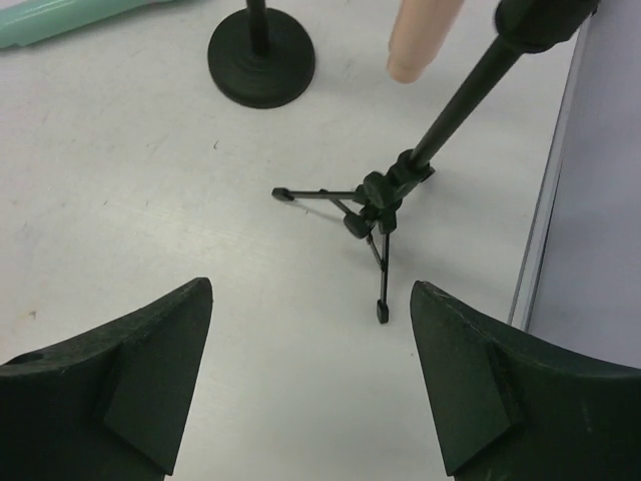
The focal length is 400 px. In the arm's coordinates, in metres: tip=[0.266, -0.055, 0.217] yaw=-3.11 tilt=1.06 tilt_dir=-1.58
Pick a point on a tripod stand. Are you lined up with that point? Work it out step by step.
Tripod stand: pixel (531, 25)
Spot straight below the gripper: (295, 305)
Gap right in the image ≈ 0.059 m
Gap up in the image ≈ 0.072 m
Image right, in the arm's axes = (cos(yaw), sin(yaw)) = (cos(-3.11), sin(-3.11)) = (-1.000, -0.032)
Image up, in the arm's axes = (-sin(yaw), cos(yaw)) = (0.032, -1.000)
Move = gap right × image right + gap up × image up = 0.059 × (-1.000, -0.032) + 0.072 × (0.032, -1.000) = (-0.057, -0.074) m
New position = tip + move = (0.266, -0.055) + (-0.057, -0.074) = (0.209, -0.129) m
Distance to move = √((-0.057)² + (-0.074)²) = 0.093 m
Lined up (within 0.02 m)? 0.093 ≥ 0.02, so no
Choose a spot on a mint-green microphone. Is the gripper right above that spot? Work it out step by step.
Mint-green microphone: pixel (34, 20)
Spot straight below the gripper: (295, 305)
Gap right in the image ≈ -0.252 m
Gap up in the image ≈ 0.262 m
Image right, in the arm's axes = (cos(yaw), sin(yaw)) = (cos(-3.11), sin(-3.11)) = (-1.000, -0.032)
Image up, in the arm's axes = (-sin(yaw), cos(yaw)) = (0.032, -1.000)
Move = gap right × image right + gap up × image up = -0.252 × (-1.000, -0.032) + 0.262 × (0.032, -1.000) = (0.260, -0.254) m
New position = tip + move = (0.266, -0.055) + (0.260, -0.254) = (0.526, -0.309) m
Distance to move = √(0.260² + (-0.254)²) = 0.363 m
Lined up (within 0.02 m)? 0.363 ≥ 0.02, so no
